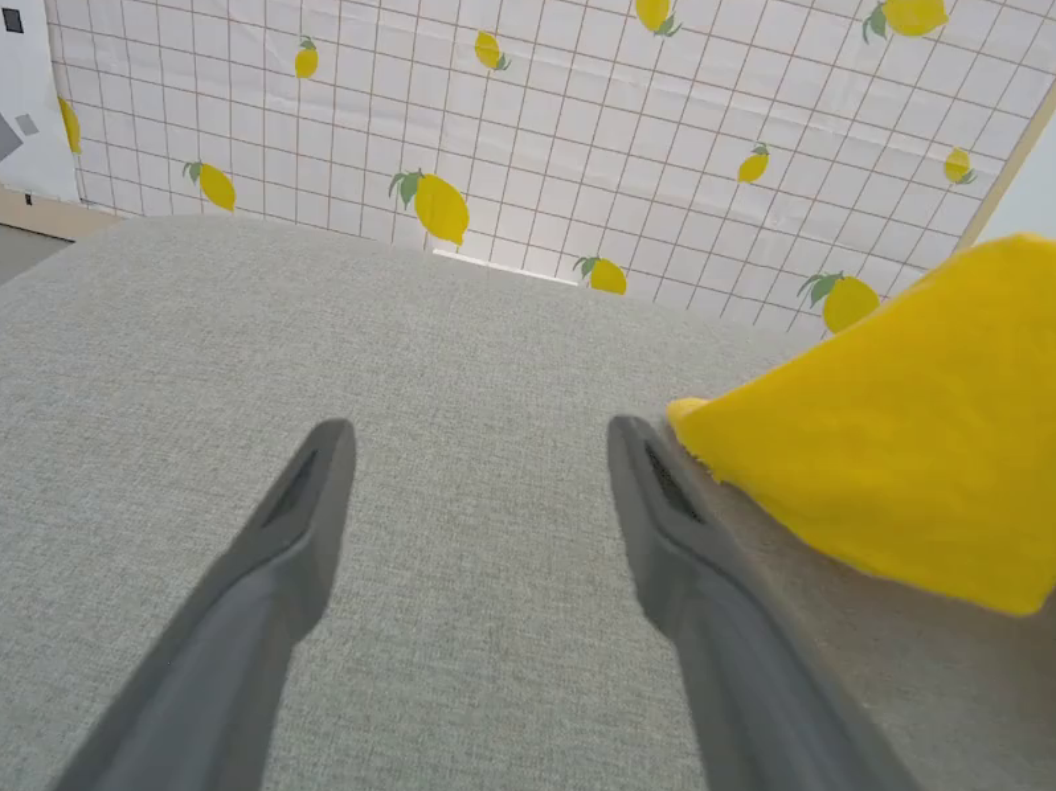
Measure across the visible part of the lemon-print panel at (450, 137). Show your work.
True size ≈ 124.3 cm
Edges: (81, 137), (1030, 137)
Size in the image = 1030 - 81 = 949 px
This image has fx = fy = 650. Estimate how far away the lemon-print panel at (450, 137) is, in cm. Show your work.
Depth = focal length · true size / size in the image = 650 · 124.3 / 949 = 85.1 cm
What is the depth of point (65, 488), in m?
0.232
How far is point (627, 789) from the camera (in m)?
0.171
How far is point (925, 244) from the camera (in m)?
0.822
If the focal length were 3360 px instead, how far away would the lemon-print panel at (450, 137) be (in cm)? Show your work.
Depth = focal length · true size / size in the image = 3360 · 124.3 / 949 = 440.1 cm
